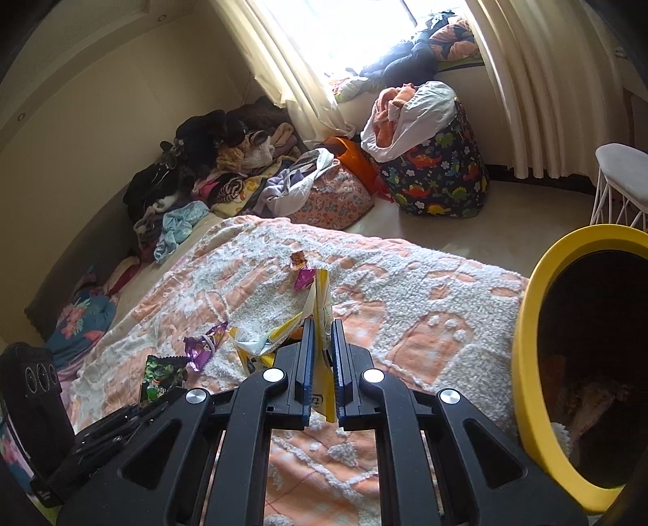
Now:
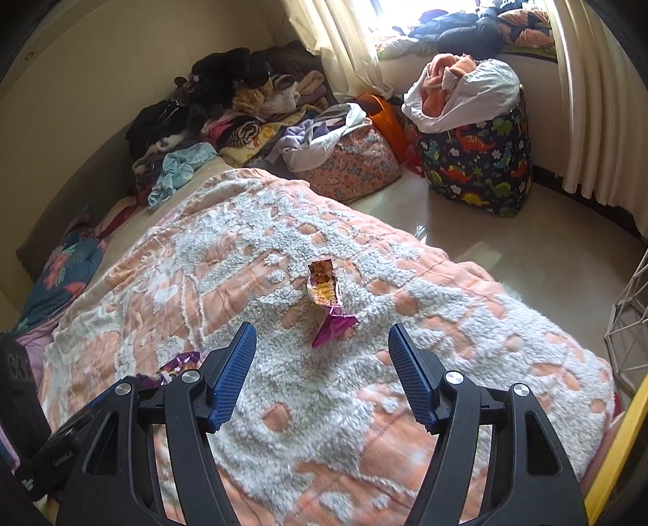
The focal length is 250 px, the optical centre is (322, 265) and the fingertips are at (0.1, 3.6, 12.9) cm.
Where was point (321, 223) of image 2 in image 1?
[297, 237]
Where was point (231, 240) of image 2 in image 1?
[239, 261]
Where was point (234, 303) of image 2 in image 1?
[247, 290]
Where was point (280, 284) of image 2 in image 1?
[275, 272]
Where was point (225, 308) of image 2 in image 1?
[242, 294]
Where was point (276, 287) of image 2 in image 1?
[273, 274]
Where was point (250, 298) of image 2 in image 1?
[257, 284]
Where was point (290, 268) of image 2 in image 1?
[280, 263]
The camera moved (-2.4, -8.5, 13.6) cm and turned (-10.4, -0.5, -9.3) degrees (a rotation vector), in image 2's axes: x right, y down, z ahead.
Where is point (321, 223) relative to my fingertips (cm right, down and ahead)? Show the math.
Same point in image 1: (297, 237)
Lens distortion: small
Corrected for the turn = (297, 237) rotated by (10.4, 0.5, 9.3) degrees = (307, 186)
Disparity in y = 186 − 223 = -37 px
Pixels from centre = 186 − 265 = -79 px
Depth = (focal length × move down − pixels from centre × move ahead) / disparity = (250 × (-8.5) − (-79) × 13.6) / (-37) = (-2125 − (-1074.4)) / (-37) = -1050.6 / (-37) = 28.4 cm
Right of the camera = (x − centre x) × depth / focal length = (321 − 322) × 28.4 / 250 = -0.1 cm
Down from the camera = (y − centre y) × depth / focal length = (223 − 265) × 28.4 / 250 = -4.8 cm
From the fingertips = (right, down, depth) − fingertips = (-0.1, -4.8, 28.4) − (0.1, 3.6, 12.9) = (-0.2, -8.4, 15.5) cm
Would closing now pinch that exact spot? no
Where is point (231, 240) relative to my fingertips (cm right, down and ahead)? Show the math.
Same point in image 1: (239, 261)
Lens distortion: small
Corrected for the turn = (239, 261) rotated by (10.4, 0.5, 9.3) degrees = (245, 202)
Disparity in y = 202 − 240 = -38 px
Pixels from centre = 202 − 265 = -63 px
Depth = (focal length × move down − pixels from centre × move ahead) / disparity = (250 × (-8.5) − (-63) × 13.6) / (-38) = (-2125 − (-856.8)) / (-38) = -1268.2 / (-38) = 33.4 cm
Right of the camera ≈ -12.8 cm
Down from the camera ≈ -3.4 cm
From the fingertips = (right, down, depth) − fingertips = (-12.8, -3.4, 33.4) − (0.1, 3.6, 12.9) = (-12.9, -7.0, 20.5) cm
Would closing now pinch that exact spot? no
